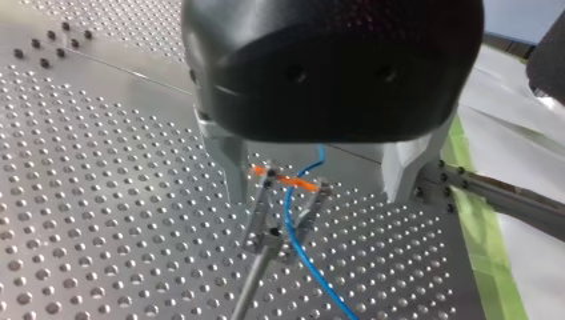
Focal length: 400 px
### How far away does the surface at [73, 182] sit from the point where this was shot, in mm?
359 millimeters.

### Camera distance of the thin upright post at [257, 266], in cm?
23.7 centimeters.

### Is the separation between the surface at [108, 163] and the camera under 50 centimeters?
Yes.

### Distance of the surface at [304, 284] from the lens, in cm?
34.7 centimeters.

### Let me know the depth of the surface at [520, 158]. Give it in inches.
25.5 inches.

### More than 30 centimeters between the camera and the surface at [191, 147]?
Yes.

